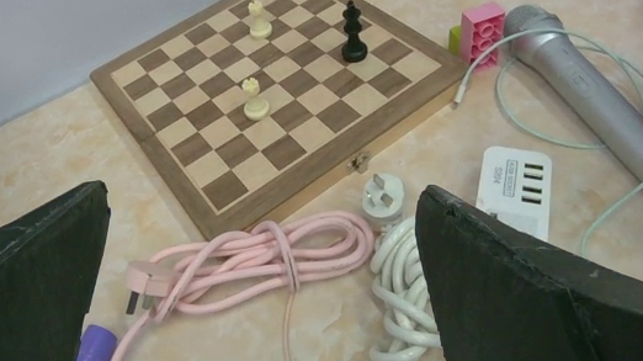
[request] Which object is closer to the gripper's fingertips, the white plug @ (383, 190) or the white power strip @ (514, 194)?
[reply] white plug
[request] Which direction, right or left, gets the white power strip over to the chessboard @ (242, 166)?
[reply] left
